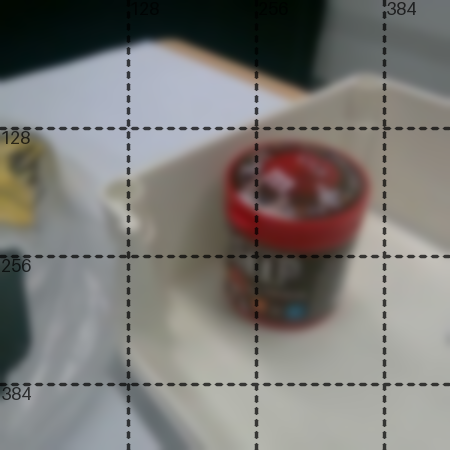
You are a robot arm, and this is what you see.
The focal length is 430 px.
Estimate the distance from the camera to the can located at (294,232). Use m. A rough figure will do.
Depth: 0.18 m.
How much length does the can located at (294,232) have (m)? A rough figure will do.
0.09 m.
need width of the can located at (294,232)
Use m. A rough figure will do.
Somewhere near 0.06 m.
